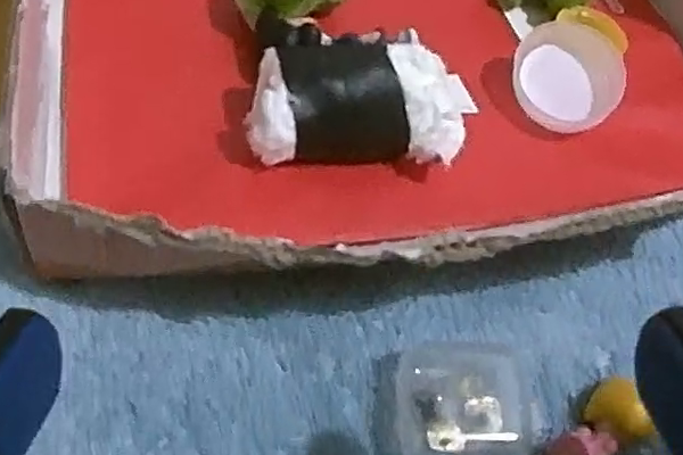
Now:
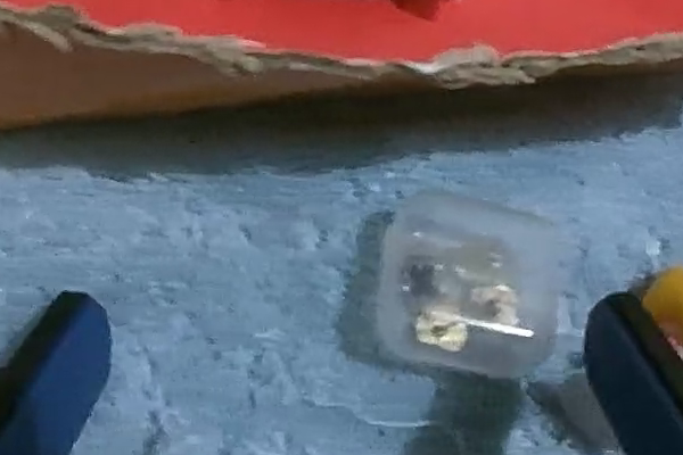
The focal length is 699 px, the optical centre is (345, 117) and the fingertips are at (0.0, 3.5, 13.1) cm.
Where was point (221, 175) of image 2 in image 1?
[260, 318]
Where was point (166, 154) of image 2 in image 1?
[218, 301]
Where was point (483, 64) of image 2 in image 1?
[454, 244]
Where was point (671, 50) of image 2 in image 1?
[620, 214]
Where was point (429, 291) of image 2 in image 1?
[434, 416]
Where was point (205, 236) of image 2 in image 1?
[251, 365]
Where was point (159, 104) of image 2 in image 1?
[213, 269]
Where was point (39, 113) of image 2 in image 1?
[121, 272]
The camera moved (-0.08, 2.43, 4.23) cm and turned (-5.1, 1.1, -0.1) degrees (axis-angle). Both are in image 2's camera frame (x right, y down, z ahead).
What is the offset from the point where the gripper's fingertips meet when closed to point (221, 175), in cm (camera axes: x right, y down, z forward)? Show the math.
Same point in image 1: (260, 318)
Lens distortion: too large to triangulate
Estimated depth ≈ 13.5 cm
Right of the camera = (x - centre x) × depth / focal length = (221 - 345) × 13.5 / 699 = -2.4 cm
Down from the camera = (y - centre y) × depth / focal length = (175 - 117) × 13.5 / 699 = 1.1 cm
Offset = (right, down, depth) - fingertips = (-2.4, 1.1, 13.5) - (0.0, 3.5, 13.1) = (-2.4, -2.4, 0.4) cm
Would closing now pinch that exact spot? no
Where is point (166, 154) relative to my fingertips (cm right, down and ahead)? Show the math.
Same point in image 1: (218, 301)
Lens distortion: too large to triangulate
Estimated depth ≈ 13.4 cm
Right of the camera = (x - centre x) × depth / focal length = (166 - 345) × 13.4 / 699 = -3.4 cm
Down from the camera = (y - centre y) × depth / focal length = (154 - 117) × 13.4 / 699 = 0.7 cm
Offset = (right, down, depth) - fingertips = (-3.4, 0.7, 13.4) - (0.0, 3.5, 13.1) = (-3.4, -2.8, 0.3) cm
Would closing now pinch that exact spot? no
